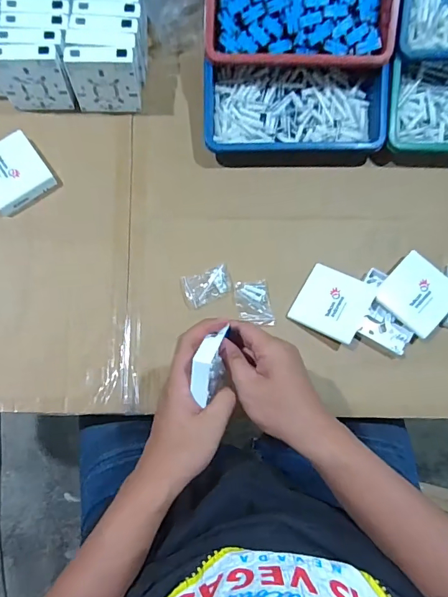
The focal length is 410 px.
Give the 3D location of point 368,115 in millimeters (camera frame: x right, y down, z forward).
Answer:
(188, -235, 607)

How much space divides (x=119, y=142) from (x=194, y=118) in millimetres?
112

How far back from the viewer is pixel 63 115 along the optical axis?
0.63 meters

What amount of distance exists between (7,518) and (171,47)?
1.23 metres

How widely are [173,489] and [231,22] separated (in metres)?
0.57

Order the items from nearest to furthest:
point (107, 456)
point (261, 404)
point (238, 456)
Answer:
point (261, 404)
point (238, 456)
point (107, 456)

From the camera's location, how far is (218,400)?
377 millimetres

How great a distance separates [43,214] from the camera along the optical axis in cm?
58.7

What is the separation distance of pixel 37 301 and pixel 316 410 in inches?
15.98

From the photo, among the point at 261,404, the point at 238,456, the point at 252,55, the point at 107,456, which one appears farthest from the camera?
the point at 252,55

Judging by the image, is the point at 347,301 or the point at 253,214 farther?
the point at 253,214

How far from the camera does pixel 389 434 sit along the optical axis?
518 millimetres

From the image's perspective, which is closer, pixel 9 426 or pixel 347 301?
pixel 347 301

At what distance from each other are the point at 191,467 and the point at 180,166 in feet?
1.36

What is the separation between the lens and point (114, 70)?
22.00 inches

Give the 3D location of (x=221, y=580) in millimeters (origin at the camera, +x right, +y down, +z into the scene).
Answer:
(-1, 216, 286)

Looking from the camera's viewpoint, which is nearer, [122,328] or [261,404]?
[261,404]

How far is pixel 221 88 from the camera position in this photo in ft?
1.99

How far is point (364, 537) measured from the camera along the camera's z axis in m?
0.36

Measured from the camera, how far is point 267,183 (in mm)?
607

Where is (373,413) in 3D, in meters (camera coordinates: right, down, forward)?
(0.188, 0.150, 0.522)

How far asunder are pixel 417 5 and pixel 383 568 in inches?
25.62

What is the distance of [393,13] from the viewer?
0.57m
